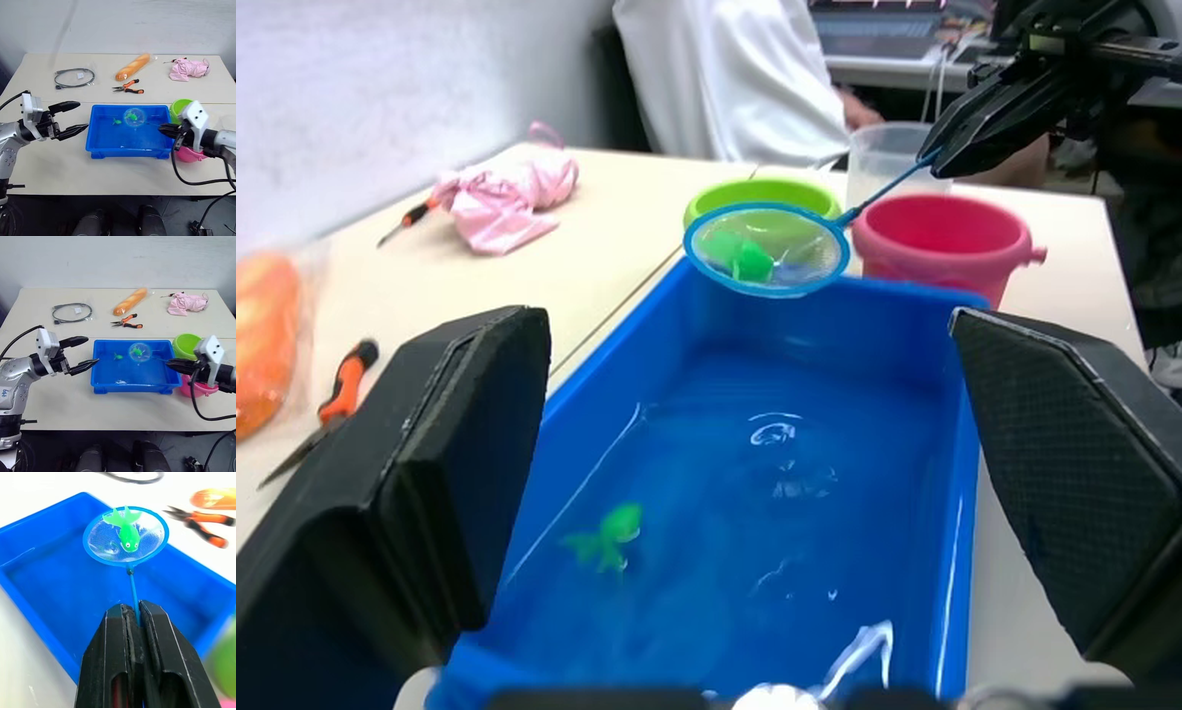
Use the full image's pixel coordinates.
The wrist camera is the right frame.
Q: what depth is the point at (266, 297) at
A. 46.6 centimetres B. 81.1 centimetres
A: A.
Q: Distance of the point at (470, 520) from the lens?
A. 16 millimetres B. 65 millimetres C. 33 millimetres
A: B.
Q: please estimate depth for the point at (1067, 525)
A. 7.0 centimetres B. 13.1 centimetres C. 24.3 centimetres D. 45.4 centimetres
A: A.
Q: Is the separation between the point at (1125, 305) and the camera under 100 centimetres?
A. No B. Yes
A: B.
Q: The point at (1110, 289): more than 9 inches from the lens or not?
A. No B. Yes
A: B.
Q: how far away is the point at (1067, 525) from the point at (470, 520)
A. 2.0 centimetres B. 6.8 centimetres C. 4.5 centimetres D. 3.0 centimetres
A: B.
